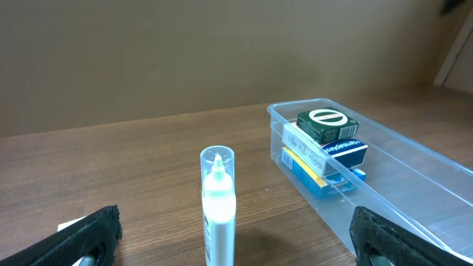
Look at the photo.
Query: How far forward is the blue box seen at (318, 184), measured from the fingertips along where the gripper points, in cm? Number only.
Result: 18.3
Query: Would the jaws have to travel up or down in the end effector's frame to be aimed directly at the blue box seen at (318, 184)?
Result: down
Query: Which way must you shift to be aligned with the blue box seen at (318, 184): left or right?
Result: right
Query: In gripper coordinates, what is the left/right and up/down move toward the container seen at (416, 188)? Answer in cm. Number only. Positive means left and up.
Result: -23.8, -13.2
